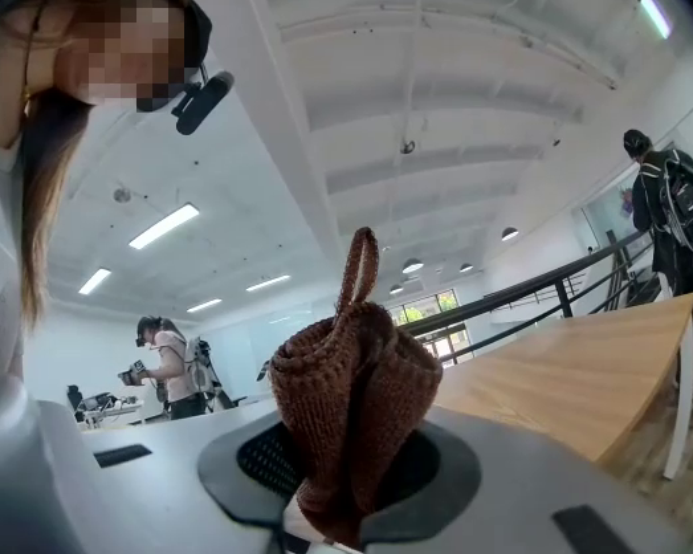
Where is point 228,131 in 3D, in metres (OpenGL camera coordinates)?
(-1.542, 1.977, -2.167)

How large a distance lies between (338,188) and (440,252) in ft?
17.88

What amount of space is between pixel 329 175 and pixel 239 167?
1589mm

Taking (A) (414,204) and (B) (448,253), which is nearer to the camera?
(A) (414,204)

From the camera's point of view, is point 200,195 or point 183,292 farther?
point 183,292

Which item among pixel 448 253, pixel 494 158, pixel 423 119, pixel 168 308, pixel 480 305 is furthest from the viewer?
pixel 448 253

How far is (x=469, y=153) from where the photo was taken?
3.57 meters

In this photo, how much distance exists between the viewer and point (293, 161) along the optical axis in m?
1.20

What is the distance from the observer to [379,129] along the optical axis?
2828mm

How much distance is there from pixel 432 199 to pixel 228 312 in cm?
764.1

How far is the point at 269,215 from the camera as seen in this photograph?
406.0cm

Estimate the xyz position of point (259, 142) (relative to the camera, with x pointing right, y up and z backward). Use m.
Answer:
(-1.239, 1.974, -2.517)

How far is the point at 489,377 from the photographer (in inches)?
25.09

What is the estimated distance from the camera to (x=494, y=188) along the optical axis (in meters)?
4.75

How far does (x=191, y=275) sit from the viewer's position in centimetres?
486.4

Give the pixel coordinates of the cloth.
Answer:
[357, 382]

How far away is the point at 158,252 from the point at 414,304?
8.50 metres

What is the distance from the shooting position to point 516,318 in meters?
6.17
